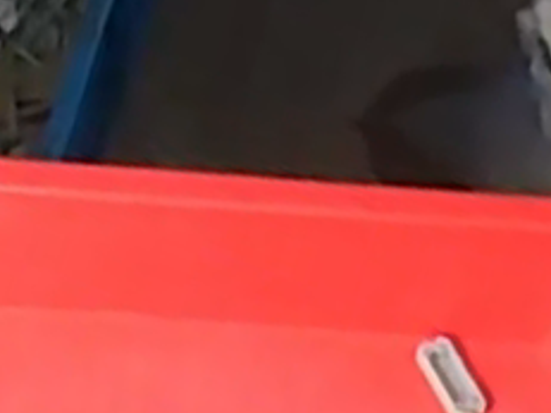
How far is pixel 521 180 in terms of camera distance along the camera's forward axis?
5.261 feet

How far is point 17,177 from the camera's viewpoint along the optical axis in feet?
1.890

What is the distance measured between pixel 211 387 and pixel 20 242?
0.302ft

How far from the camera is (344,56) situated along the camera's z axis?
1.605 m

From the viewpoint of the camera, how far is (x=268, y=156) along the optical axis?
5.068 feet

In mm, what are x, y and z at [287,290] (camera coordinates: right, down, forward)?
(5, 33, 624)

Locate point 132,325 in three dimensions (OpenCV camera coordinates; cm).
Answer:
(-5.7, 4.7, 63.1)

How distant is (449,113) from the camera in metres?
1.617

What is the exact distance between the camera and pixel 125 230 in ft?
1.938

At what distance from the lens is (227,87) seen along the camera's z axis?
155.2 centimetres

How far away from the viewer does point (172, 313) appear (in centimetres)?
63.2

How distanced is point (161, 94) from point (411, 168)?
263 mm

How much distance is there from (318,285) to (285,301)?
0.054ft

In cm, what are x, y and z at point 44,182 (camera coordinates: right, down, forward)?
(-8.4, -0.9, 57.6)

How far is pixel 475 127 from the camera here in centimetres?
162.1
